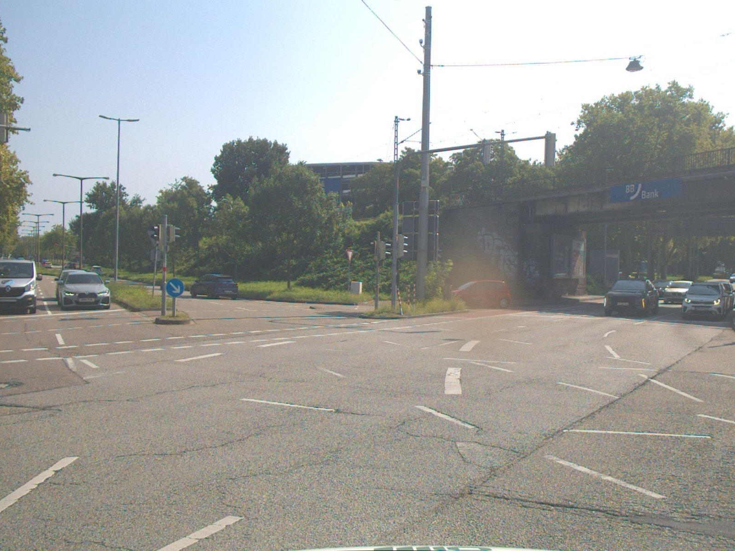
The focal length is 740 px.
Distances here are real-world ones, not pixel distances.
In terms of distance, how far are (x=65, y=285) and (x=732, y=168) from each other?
30600 millimetres

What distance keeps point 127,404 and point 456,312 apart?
24.1 m

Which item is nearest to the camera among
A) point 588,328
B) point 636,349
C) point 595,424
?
point 595,424

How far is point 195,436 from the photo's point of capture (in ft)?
25.3

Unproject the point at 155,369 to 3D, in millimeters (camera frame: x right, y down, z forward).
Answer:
(-3721, 1584, 13210)

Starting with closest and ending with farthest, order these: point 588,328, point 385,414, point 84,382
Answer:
point 385,414 < point 84,382 < point 588,328

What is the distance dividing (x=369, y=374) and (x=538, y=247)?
36860 mm

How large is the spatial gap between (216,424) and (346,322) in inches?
720

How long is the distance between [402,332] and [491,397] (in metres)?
11.9

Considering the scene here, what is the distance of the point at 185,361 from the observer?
569 inches

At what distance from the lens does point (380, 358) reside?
15025 mm

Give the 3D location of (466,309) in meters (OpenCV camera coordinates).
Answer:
(4.54, 1.50, 33.78)

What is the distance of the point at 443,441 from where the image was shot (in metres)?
7.38

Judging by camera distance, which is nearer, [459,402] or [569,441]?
[569,441]

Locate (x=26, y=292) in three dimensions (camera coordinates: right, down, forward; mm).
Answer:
(-12572, 597, 27832)

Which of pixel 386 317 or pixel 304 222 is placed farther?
pixel 304 222

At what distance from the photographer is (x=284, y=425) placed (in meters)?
8.24

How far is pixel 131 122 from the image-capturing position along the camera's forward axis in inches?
1809

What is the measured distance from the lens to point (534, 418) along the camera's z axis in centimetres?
855

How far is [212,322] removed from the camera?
2529 cm

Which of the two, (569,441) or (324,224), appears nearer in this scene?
(569,441)

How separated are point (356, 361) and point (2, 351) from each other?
7862mm

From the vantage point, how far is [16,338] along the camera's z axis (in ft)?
65.0
